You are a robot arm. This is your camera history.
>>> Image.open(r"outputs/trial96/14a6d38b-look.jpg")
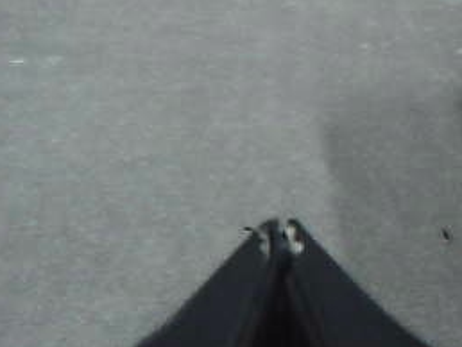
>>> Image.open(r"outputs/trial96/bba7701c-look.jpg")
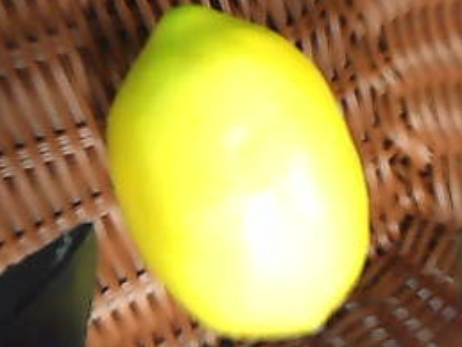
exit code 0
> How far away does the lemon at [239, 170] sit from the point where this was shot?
17.7cm
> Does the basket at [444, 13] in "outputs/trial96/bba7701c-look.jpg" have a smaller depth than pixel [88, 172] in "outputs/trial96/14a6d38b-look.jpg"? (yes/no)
yes
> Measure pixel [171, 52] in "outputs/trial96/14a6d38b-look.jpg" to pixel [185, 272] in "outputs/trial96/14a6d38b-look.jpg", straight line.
14.8cm
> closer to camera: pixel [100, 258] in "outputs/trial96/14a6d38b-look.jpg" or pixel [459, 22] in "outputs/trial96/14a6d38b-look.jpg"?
pixel [100, 258] in "outputs/trial96/14a6d38b-look.jpg"
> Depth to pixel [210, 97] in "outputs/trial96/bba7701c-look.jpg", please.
17.6cm
